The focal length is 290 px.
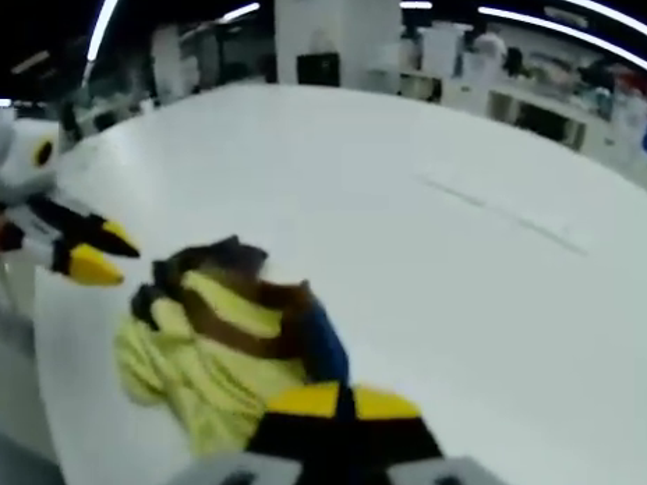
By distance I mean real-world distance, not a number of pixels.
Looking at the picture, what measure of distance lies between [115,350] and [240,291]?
15.1 centimetres

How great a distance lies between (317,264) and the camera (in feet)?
0.977

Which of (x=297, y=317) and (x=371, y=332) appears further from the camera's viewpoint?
(x=371, y=332)

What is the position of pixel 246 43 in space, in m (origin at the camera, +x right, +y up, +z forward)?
(-1.445, 3.587, 4.268)

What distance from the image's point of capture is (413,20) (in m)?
3.866

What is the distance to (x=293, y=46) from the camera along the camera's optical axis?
250.4 centimetres

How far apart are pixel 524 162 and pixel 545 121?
2.732 metres

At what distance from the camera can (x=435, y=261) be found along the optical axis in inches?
11.50

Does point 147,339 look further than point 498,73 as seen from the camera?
No

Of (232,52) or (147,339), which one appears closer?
(147,339)

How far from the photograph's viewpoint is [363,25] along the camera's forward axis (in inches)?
88.13

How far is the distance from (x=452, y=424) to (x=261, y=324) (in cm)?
15.1

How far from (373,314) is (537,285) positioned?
18.8 cm

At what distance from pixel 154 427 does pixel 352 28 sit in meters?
2.952

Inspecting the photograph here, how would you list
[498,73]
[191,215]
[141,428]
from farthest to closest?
1. [498,73]
2. [191,215]
3. [141,428]

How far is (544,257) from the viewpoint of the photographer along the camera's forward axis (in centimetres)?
28.4

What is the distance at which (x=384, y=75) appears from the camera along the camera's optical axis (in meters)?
2.546

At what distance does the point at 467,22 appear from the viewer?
3496 mm

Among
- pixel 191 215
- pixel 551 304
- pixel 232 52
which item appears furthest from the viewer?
pixel 232 52

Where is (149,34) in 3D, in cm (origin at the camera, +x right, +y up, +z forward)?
(-333.8, 392.9, 373.3)

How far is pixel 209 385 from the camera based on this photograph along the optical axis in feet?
0.481

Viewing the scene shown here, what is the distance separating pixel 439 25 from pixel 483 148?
195.2 centimetres

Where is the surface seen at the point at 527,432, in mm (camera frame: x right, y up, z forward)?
(147, -139, 140)
